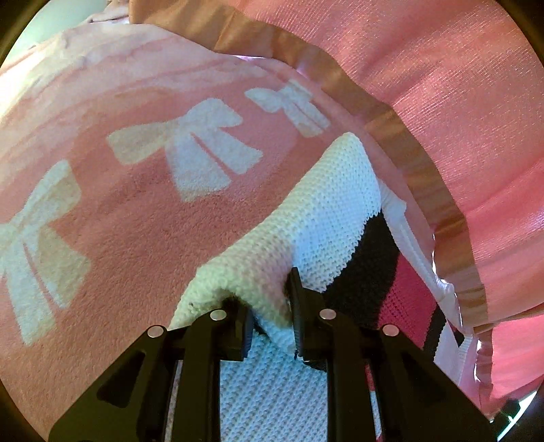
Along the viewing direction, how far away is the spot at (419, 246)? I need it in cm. about 23.9 centimetres
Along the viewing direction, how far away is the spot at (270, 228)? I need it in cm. about 11.7 centimetres
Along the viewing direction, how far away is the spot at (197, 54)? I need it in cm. about 17.6 centimetres
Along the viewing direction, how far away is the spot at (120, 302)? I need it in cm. about 7.9 centimetres
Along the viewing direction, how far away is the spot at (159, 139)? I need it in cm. about 12.3 centimetres
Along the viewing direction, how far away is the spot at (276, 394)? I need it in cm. about 9.6 centimetres
